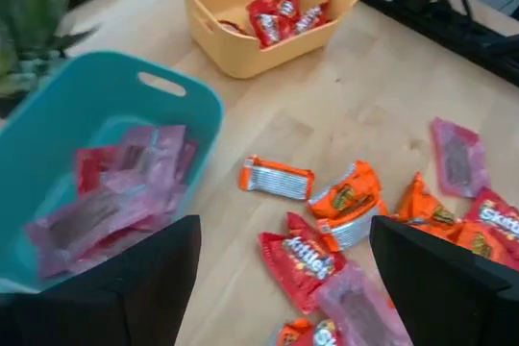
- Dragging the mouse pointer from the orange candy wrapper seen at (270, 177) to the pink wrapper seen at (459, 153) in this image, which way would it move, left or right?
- Right
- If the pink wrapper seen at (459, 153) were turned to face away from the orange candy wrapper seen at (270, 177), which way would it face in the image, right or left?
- Right
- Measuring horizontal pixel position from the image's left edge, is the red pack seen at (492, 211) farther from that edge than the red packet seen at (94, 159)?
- Yes
